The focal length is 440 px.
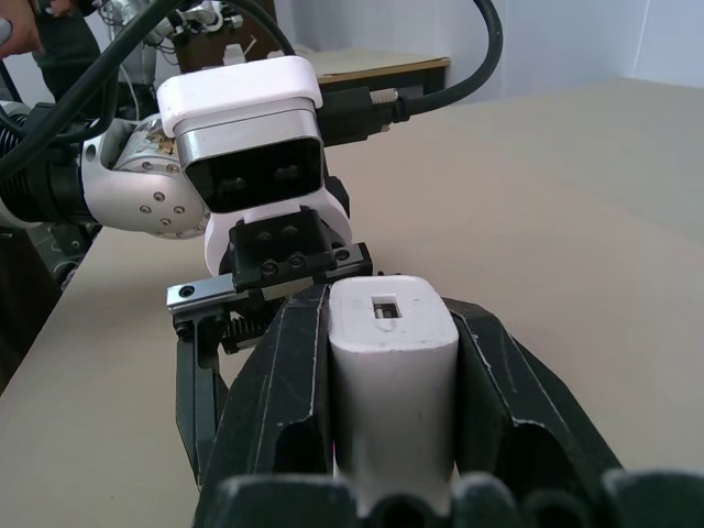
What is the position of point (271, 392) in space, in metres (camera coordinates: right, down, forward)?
(-0.010, 0.018, 0.061)

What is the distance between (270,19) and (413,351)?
15.8 cm

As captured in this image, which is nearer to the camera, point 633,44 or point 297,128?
point 297,128

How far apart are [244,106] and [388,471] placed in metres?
0.10

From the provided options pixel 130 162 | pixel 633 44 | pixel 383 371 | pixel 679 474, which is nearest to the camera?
pixel 679 474

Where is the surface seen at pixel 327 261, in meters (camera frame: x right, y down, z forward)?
(-0.007, -0.001, 0.155)

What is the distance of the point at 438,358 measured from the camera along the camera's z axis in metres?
0.07

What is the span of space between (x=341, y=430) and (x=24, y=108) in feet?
0.89

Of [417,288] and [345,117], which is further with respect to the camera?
[345,117]

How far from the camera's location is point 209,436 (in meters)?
0.12

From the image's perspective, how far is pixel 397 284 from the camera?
89 mm

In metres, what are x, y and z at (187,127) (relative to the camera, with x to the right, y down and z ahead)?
(-0.043, -0.037, 0.117)

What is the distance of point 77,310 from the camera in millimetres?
281

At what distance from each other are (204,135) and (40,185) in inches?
6.62

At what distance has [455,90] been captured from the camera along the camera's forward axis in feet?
0.51

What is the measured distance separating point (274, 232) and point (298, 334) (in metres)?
0.10

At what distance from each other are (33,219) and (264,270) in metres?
0.18

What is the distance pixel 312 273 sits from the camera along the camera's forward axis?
0.16m

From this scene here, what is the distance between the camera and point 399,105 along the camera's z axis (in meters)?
0.15

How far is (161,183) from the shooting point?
0.22m

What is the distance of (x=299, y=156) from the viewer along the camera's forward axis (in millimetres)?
134

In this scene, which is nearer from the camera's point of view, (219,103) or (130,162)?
(219,103)

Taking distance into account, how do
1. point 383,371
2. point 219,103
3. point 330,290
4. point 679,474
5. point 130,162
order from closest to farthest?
point 679,474
point 383,371
point 330,290
point 219,103
point 130,162
